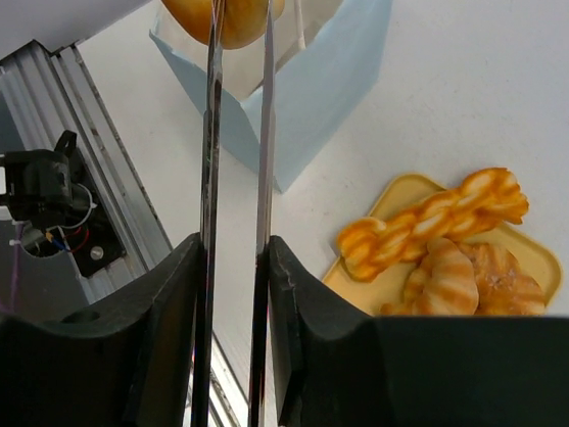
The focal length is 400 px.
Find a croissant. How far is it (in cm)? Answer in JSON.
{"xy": [489, 197], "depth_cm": 45.8}
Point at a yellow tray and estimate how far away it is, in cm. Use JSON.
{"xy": [412, 187], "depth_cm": 51.0}
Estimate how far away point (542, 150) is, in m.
0.501
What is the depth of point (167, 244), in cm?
56.1
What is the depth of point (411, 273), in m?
0.488
